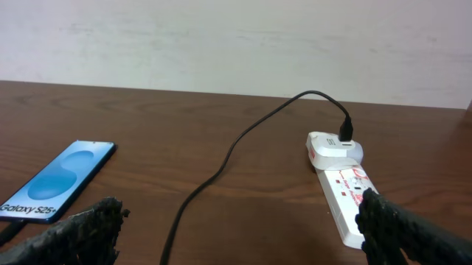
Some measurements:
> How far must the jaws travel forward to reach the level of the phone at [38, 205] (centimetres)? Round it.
15cm
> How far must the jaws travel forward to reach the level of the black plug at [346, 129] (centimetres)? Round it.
25cm
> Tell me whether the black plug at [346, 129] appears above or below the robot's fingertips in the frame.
above
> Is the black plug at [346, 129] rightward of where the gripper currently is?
yes
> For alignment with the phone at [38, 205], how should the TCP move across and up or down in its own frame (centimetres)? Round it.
left 24cm; down 13cm
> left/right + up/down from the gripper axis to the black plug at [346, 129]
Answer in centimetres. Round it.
right 17cm; down 7cm
